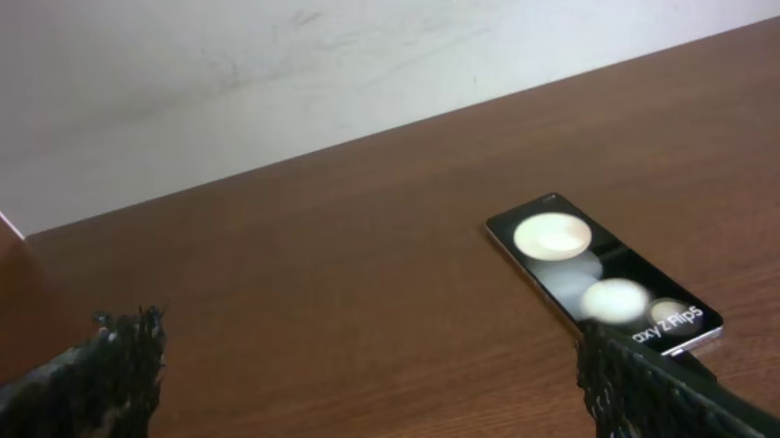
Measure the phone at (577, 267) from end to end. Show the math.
True size ≈ 16.9 cm
Opposite edges: (504, 212), (687, 350)
Apparent size = √((687 - 504)² + (350 - 212)²) = 229 px
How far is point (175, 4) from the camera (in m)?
0.539
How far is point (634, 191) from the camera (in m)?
0.375
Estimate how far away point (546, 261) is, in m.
0.332
